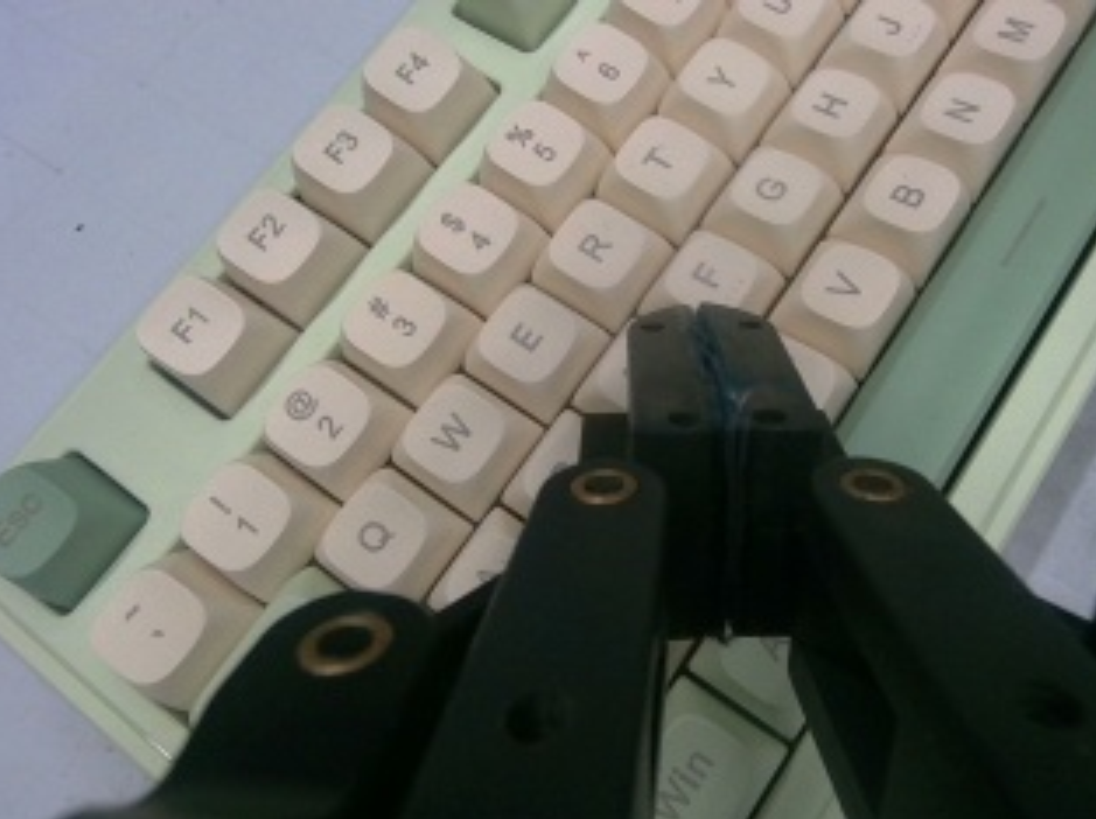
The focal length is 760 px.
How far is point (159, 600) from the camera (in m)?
0.109
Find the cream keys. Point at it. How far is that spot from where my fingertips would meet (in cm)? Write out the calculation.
Where the fingertips would meet: at (689, 388), depth ≈ 10.8 cm
Cream keys: at (439, 236), depth ≈ 12.3 cm
Forward = object depth − fingertip depth = 12.3 − 10.8 = 1.5 cm
Right of the fingertips ≈ -4.0 cm
Down from the fingertips ≈ -2.5 cm
Distance = √(forward² + right² + down²) = √(1.5² + (-4.0)² + (-2.5)²) = 4.9 cm
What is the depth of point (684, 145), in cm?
12.7
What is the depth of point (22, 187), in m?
0.188
